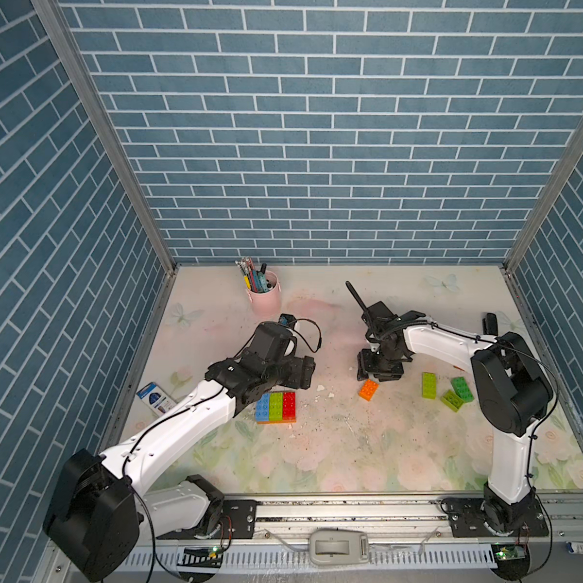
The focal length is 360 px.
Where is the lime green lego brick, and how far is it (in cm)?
(276, 400), 88.5 cm
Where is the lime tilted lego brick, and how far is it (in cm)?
(450, 399), 91.0 cm
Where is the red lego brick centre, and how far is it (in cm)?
(290, 407), 87.5 cm
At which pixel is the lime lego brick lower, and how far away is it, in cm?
(429, 380), 95.1 cm
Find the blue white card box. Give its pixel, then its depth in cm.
(159, 402), 90.6 cm
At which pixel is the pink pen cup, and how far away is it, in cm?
(266, 304), 106.4 cm
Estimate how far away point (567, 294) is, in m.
0.992
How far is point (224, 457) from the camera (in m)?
0.839
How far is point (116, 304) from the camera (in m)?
0.964
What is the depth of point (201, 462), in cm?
83.0
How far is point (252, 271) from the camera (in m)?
1.004
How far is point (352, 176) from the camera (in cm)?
101.6
